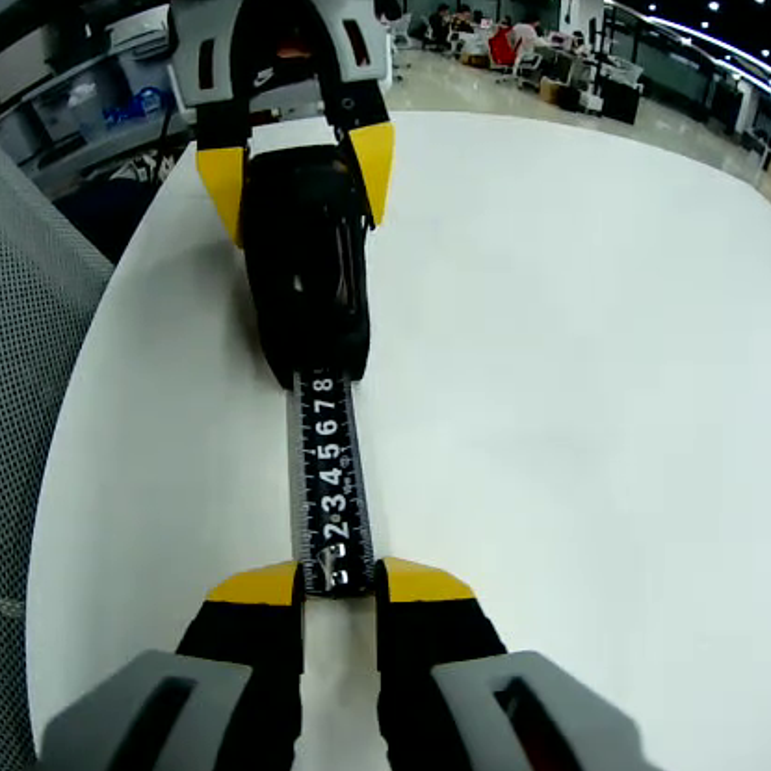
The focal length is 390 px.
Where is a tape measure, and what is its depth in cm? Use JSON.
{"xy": [333, 541], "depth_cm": 12.3}
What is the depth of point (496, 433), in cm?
15.3
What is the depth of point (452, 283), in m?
0.210
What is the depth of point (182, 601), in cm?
11.9
